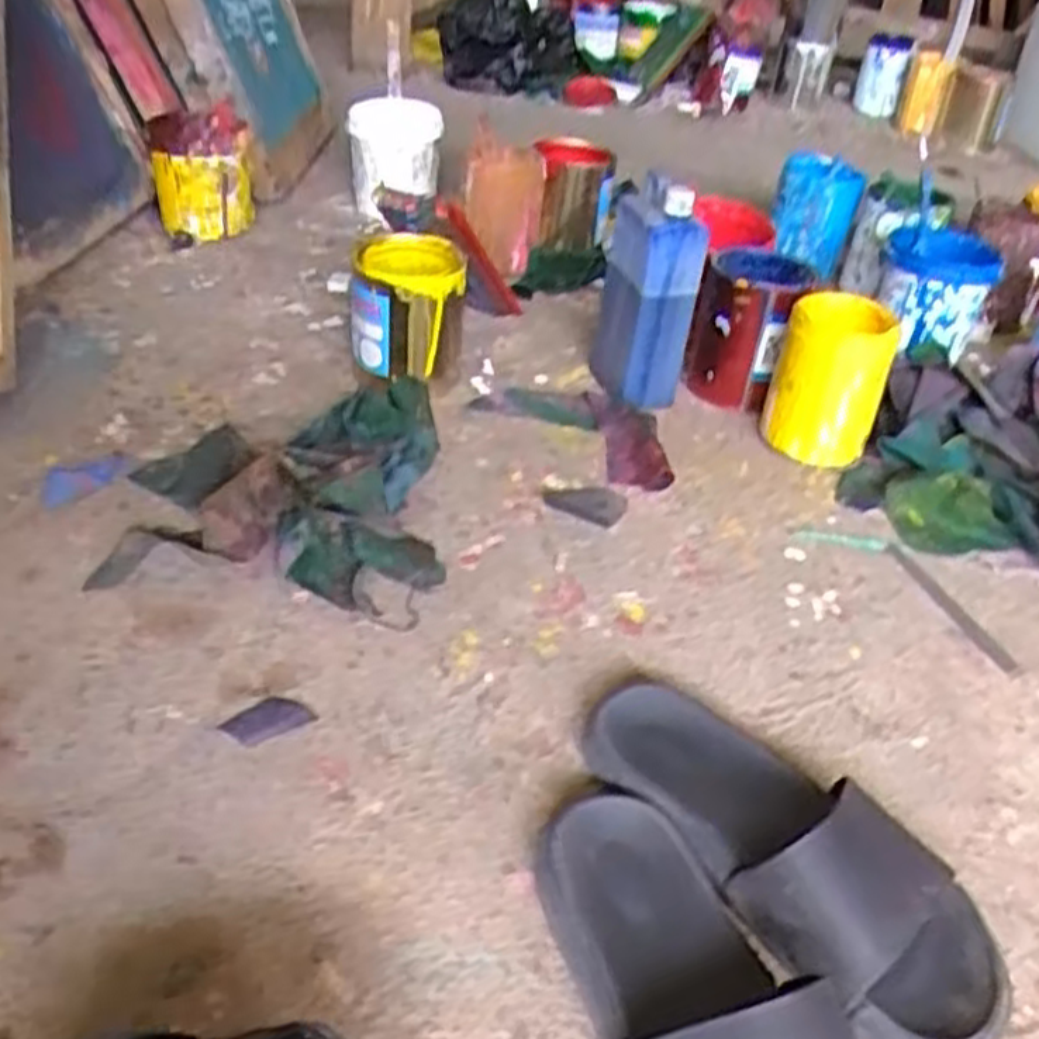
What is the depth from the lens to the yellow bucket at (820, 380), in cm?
101.9
